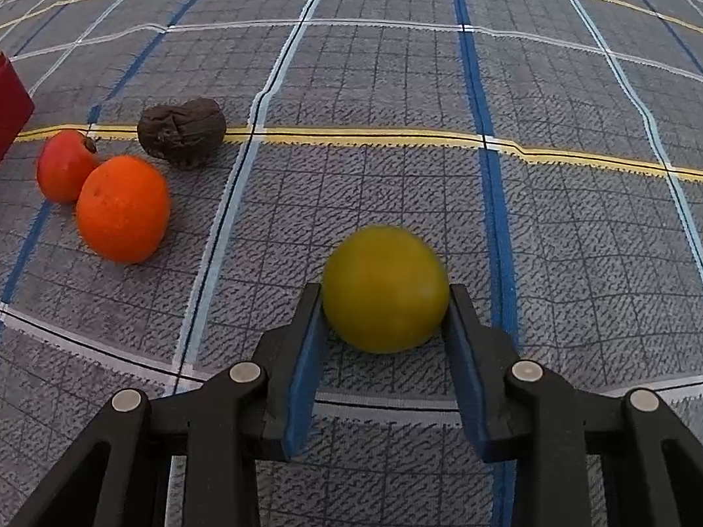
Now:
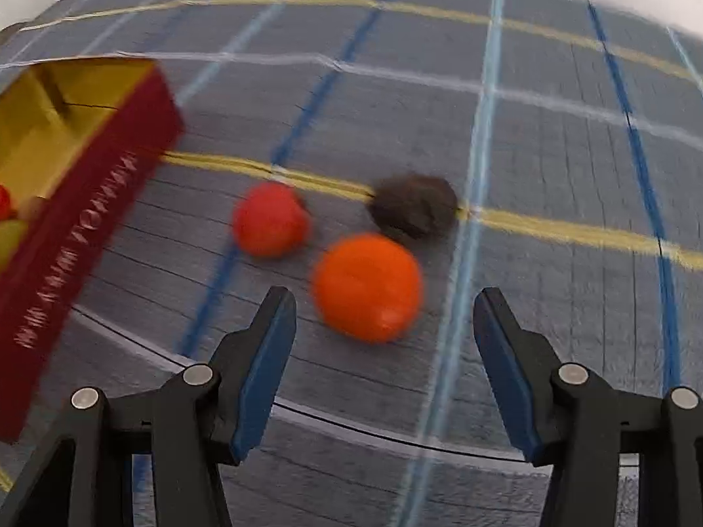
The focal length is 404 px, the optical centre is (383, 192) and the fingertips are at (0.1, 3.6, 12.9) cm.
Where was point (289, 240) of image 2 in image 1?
[76, 181]
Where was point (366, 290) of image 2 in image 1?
[102, 206]
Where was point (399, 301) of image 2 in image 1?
[134, 213]
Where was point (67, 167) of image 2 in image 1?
out of view
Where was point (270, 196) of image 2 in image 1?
[58, 142]
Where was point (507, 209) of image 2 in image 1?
[290, 123]
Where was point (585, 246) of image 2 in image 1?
[381, 150]
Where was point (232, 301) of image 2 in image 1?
[41, 247]
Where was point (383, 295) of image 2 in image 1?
[116, 208]
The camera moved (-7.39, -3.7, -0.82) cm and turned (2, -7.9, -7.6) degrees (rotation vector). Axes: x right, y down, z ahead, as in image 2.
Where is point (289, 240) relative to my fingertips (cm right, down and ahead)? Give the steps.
Same point in image 1: (76, 181)
Lens distortion: too large to triangulate
Depth ≈ 16.5 cm
Right of the camera = (x − centre x) × depth / focal length = (289 − 383) × 16.5 / 404 = -3.8 cm
Down from the camera = (y − centre y) × depth / focal length = (240 − 192) × 16.5 / 404 = 2.0 cm
From the fingertips = (right, down, depth) − fingertips = (-3.8, 2.0, 16.5) − (0.1, 3.6, 12.9) = (-3.9, -1.6, 3.6) cm
Would the fingertips close on that exact spot? no
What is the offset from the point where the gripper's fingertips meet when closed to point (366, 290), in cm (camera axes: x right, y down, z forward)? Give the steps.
Same point in image 1: (102, 206)
Lens distortion: too large to triangulate
Depth ≈ 13.6 cm
Right of the camera = (x − centre x) × depth / focal length = (366 − 383) × 13.6 / 404 = -0.6 cm
Down from the camera = (y − centre y) × depth / focal length = (290 − 192) × 13.6 / 404 = 3.3 cm
From the fingertips = (right, down, depth) − fingertips = (-0.6, 3.3, 13.6) − (0.1, 3.6, 12.9) = (-0.7, -0.3, 0.7) cm
Would the fingertips close on that exact spot? maybe
